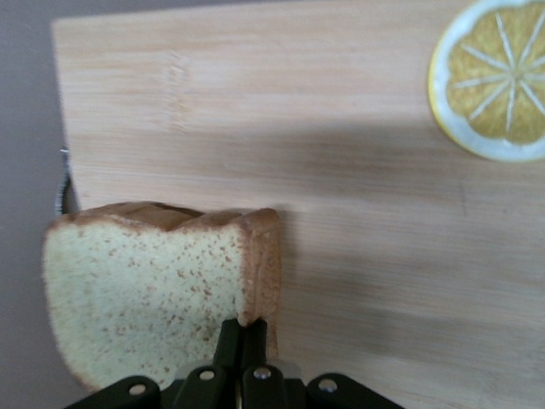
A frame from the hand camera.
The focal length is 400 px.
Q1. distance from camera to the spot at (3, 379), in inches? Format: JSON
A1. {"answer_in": 11.7}

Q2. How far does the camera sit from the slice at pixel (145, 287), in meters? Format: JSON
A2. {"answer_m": 0.180}

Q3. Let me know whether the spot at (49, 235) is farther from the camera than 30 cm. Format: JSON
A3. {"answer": false}

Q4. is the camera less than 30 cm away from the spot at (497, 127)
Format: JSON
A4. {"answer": true}

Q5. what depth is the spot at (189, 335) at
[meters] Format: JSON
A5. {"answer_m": 0.176}

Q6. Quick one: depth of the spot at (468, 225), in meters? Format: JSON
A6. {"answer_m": 0.152}

